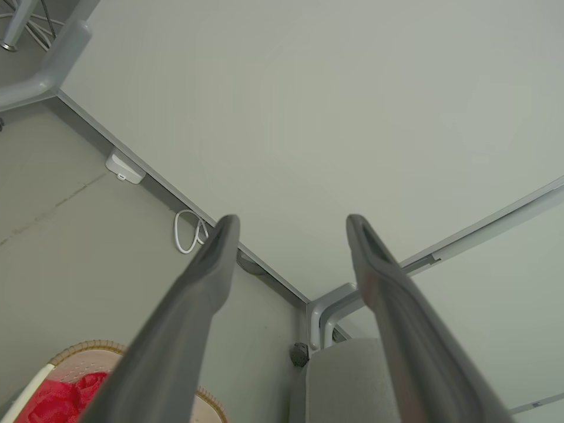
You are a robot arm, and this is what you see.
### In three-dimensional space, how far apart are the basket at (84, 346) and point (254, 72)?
Estimated: 55.0 centimeters.

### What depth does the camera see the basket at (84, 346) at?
Somewhere near 36.7 centimeters.

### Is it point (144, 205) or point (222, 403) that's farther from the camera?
Probably point (144, 205).

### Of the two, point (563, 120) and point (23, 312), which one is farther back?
I'd go with point (563, 120).

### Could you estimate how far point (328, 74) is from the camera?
Looks like 59.0 centimeters.

